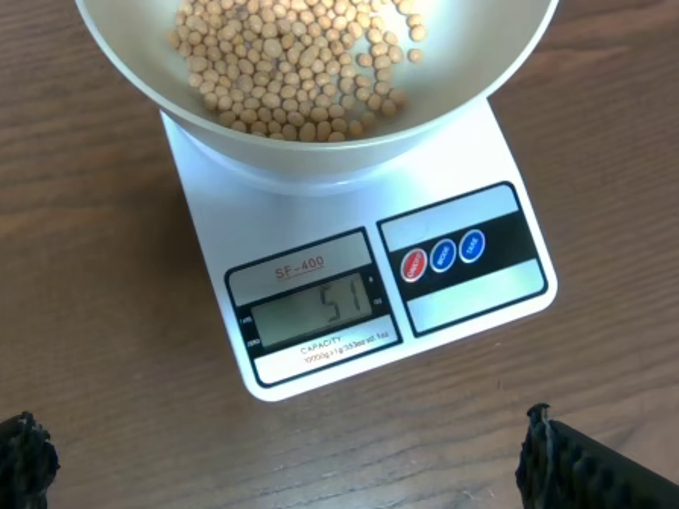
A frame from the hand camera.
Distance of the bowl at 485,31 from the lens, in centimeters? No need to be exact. 19 centimeters.
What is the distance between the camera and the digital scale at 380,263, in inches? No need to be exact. Looks like 9 inches.
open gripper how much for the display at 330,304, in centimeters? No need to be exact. Roughly 2 centimeters.
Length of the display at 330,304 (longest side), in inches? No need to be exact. I make the display at 330,304 about 2 inches.
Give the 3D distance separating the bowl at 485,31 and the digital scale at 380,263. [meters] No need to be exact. Around 0.10 meters.
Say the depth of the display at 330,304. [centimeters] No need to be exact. Approximately 22 centimeters.
